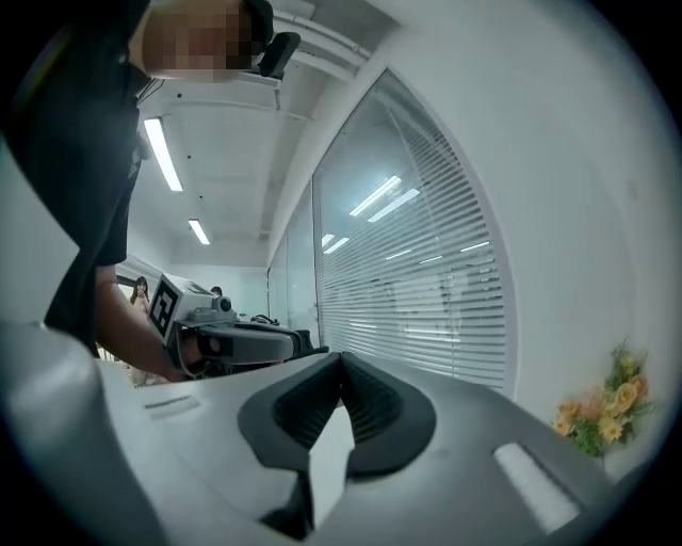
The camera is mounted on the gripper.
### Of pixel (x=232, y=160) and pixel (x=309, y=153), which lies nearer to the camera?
pixel (x=309, y=153)

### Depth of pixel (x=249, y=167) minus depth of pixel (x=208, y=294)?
~2.21 metres

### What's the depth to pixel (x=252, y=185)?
~2.80 metres

